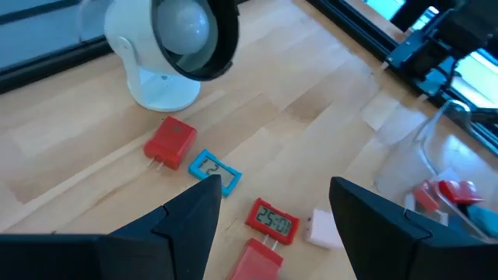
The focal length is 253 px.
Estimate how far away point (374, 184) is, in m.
0.41
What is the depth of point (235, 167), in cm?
35.4
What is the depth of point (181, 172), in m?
0.33
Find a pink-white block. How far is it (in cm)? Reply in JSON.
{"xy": [320, 228], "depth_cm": 31.8}
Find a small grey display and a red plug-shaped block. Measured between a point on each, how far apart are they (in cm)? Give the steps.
Small grey display: pixel (273, 219), depth ≈ 32.1 cm
Red plug-shaped block: pixel (170, 143), depth ≈ 31.6 cm
Offset across the image ≈ 16.2 cm
Depth offset = 32.1 − 31.6 = 0.5 cm
Total distance = √(offset across the image² + depth offset²) = √(16.2² + 0.5²) = 16.2 cm
